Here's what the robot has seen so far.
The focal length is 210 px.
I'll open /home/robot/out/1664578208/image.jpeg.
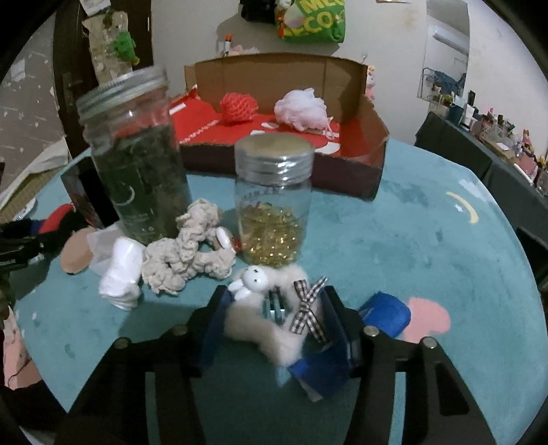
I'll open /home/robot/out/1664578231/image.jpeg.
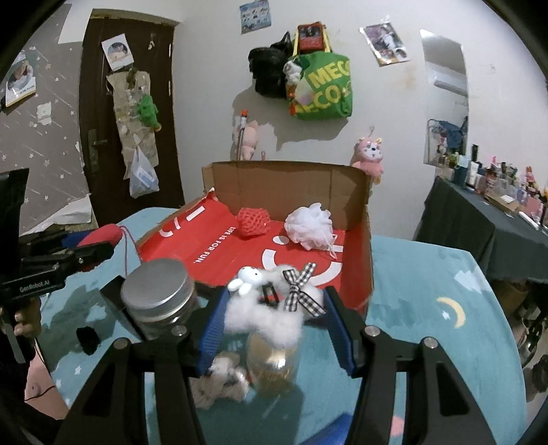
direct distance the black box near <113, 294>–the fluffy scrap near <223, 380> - 168 mm
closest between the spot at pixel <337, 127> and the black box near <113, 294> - the black box near <113, 294>
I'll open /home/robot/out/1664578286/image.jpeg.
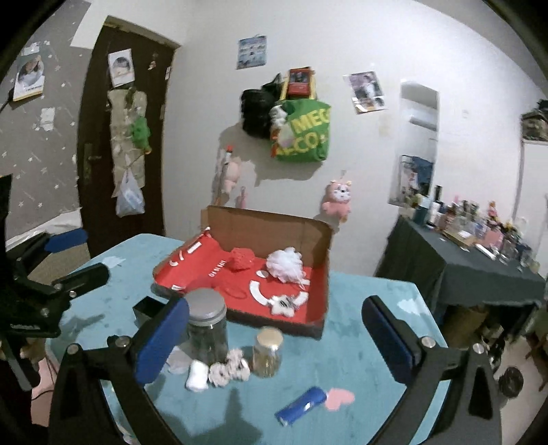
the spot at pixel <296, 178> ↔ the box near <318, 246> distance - 859 mm
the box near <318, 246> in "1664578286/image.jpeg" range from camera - 554 mm
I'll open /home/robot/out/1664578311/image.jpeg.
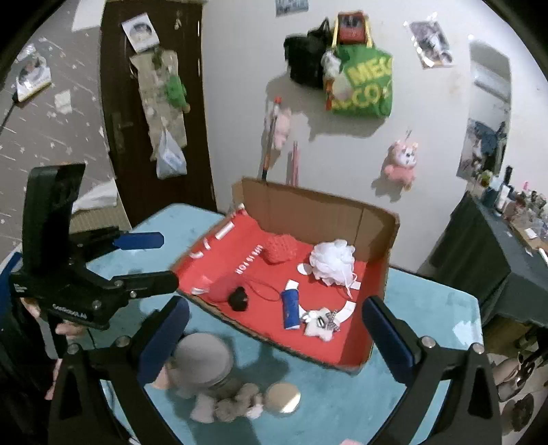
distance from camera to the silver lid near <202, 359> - 171 mm
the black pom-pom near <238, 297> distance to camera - 338 mm
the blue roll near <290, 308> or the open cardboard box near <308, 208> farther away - the open cardboard box
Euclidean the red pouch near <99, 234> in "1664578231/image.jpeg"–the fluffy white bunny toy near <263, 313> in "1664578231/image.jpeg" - 189 mm
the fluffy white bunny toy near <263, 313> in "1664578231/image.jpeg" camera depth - 106 mm
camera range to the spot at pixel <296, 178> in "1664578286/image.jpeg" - 1313 mm
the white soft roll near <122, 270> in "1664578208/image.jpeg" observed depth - 108 mm
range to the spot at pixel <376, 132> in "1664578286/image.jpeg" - 1074 mm
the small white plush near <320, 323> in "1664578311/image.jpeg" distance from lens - 318 mm
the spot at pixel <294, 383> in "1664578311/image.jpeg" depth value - 252 mm
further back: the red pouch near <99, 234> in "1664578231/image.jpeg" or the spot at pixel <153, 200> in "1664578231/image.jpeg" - the spot at pixel <153, 200> in "1664578231/image.jpeg"
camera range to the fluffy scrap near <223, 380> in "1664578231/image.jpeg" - 153 mm
